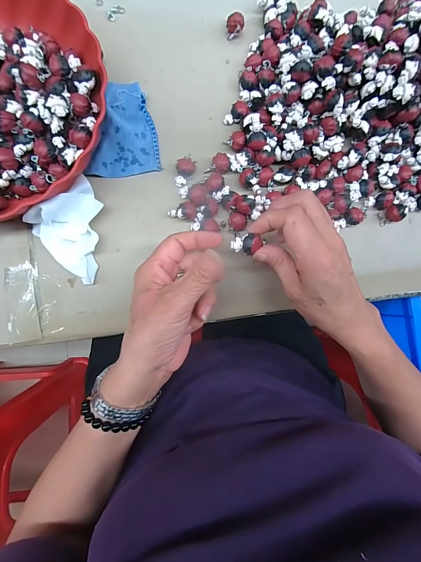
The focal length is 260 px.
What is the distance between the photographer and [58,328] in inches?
10.93

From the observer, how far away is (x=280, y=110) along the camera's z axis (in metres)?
0.284

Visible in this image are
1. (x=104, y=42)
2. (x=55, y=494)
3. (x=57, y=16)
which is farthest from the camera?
(x=104, y=42)

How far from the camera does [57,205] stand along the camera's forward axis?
24.8 cm

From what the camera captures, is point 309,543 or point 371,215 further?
point 371,215

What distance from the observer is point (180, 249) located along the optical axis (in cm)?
24.2

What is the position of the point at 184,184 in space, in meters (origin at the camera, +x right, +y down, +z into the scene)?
(-0.029, -0.105, 0.291)

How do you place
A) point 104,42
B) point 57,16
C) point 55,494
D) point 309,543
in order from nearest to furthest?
point 309,543
point 55,494
point 57,16
point 104,42

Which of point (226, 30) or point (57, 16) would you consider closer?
point (57, 16)

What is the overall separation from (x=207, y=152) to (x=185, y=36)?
14.3 centimetres

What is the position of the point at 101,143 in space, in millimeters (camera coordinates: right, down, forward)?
(-117, -146, 282)

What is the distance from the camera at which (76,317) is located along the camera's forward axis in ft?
0.920

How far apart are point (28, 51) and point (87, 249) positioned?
0.619 feet

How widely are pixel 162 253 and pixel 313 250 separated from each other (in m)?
0.126

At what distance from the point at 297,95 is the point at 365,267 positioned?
211 millimetres

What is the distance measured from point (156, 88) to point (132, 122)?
5.0cm

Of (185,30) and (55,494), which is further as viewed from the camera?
(185,30)

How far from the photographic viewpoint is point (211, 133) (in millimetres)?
301

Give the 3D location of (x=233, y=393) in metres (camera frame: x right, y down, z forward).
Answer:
(0.025, 0.125, 0.293)

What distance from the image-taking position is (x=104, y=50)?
295 mm

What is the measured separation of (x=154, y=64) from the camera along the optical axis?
299mm

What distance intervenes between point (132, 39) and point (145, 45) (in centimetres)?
1.5

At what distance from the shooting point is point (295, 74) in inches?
10.89
